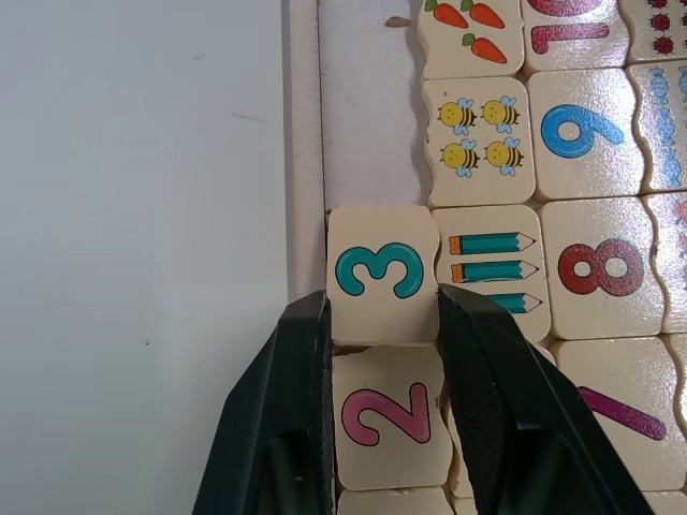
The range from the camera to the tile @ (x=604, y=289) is 10.6 centimetres.
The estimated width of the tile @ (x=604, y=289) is 2.6 centimetres.
